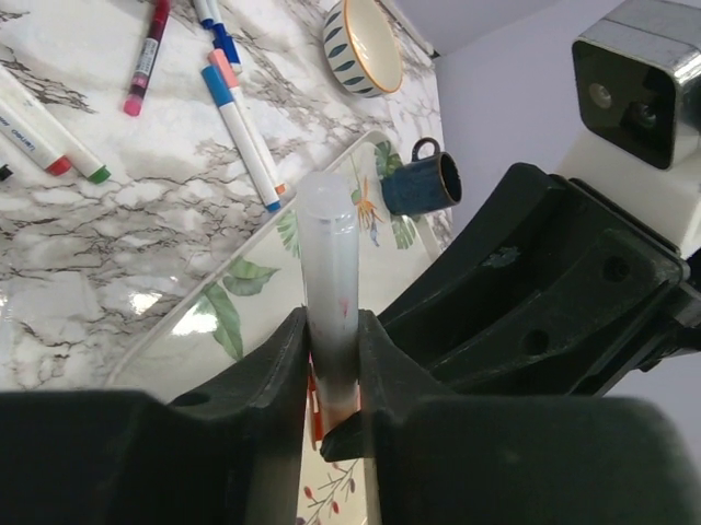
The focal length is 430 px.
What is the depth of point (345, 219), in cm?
9.7
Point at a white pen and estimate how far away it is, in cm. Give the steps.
Position in the image: (217, 59)
Opposite edges: (214, 50), (284, 191)
Apparent size = √((284 - 214)² + (191 - 50)²) = 157 px
Physical size ≈ 12.2 cm
Distance = focal length × physical size / apparent size = 430 × 12.2 / 157 = 33.4 cm
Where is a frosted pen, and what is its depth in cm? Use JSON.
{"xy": [326, 216], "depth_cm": 9.6}
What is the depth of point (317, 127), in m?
0.45
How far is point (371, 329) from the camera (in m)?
0.12
